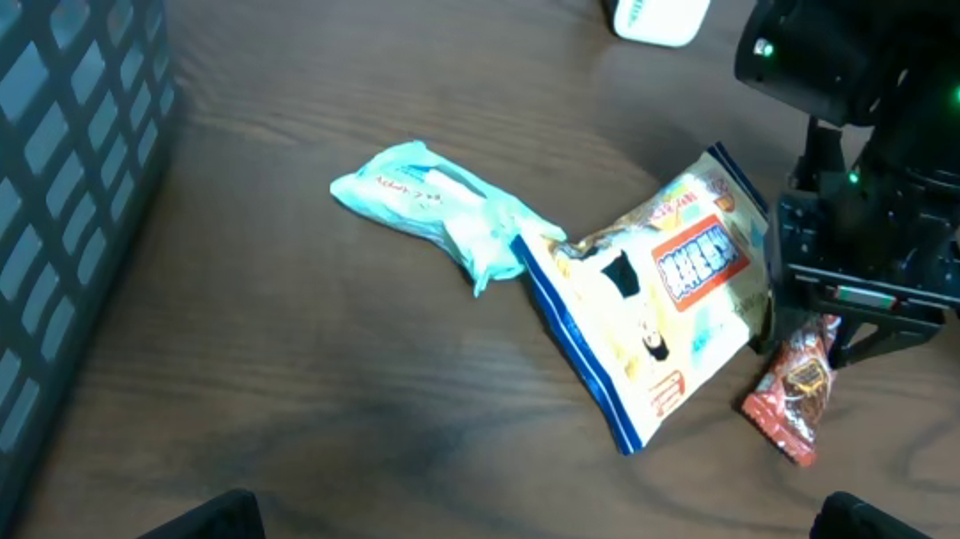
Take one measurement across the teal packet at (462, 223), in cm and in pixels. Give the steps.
True size ≈ 11.3 cm
Endpoints: (371, 160), (524, 266)
Apparent size = √((524 - 371)² + (266 - 160)²) = 186 px
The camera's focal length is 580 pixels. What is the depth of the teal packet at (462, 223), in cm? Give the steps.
Distance from the camera = focal length × true size / apparent size = 580 × 11.3 / 186 = 35.2 cm
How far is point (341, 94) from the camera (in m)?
0.403
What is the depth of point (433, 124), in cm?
41.2
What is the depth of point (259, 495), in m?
0.261
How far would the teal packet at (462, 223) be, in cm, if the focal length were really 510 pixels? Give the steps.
Distance from the camera = focal length × true size / apparent size = 510 × 11.3 / 186 = 31.0 cm
